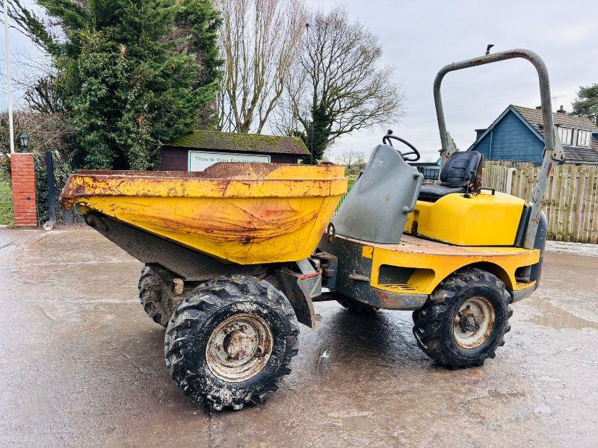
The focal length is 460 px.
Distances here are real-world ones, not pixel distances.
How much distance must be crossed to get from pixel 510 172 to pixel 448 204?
888 centimetres

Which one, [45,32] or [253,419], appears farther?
[45,32]

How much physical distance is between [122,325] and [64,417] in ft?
5.76

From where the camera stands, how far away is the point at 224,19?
76.8 feet

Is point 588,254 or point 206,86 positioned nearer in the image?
point 588,254

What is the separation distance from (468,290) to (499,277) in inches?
23.3

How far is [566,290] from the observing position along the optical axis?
672cm

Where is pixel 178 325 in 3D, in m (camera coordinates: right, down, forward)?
(-0.74, 0.63, 2.86)

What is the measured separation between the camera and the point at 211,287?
3.03 metres

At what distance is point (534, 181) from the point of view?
37.5 feet

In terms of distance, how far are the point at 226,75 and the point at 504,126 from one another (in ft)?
54.4

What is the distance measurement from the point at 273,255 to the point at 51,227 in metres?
9.86

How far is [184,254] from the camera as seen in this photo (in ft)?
10.6

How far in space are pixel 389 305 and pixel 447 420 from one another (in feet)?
2.92

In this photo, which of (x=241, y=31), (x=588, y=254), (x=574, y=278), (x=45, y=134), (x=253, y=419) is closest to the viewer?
(x=253, y=419)

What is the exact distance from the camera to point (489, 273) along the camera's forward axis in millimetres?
3863

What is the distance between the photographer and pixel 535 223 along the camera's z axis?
4191 mm

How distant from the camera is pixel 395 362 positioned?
13.0 ft

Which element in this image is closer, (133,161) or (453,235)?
(453,235)

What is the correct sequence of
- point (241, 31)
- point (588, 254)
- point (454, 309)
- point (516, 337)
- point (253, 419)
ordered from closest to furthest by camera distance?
point (253, 419) < point (454, 309) < point (516, 337) < point (588, 254) < point (241, 31)

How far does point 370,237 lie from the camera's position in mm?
3873

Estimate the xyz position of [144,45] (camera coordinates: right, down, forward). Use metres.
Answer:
(-4.29, -4.96, 12.91)

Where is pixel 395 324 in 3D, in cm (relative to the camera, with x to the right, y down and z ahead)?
(103, 107, 496)
